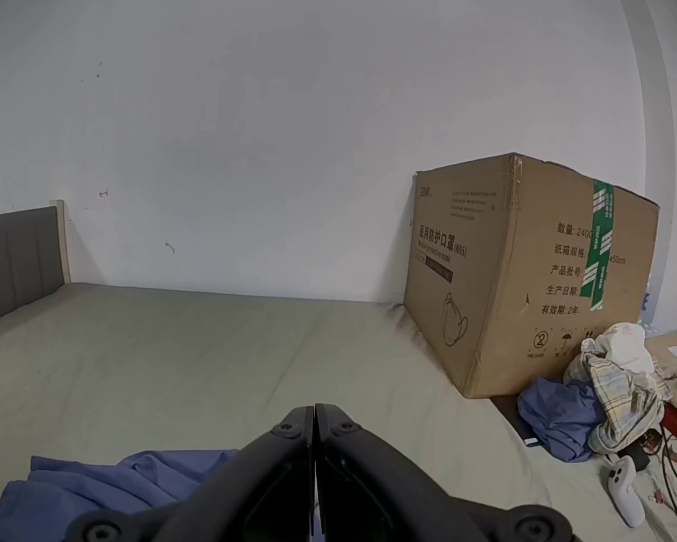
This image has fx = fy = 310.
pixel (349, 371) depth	65.5 centimeters
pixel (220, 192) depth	103.9 centimeters
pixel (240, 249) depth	109.3 centimeters
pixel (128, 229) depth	104.3 centimeters
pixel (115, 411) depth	41.1 centimeters
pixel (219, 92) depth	94.6 centimeters
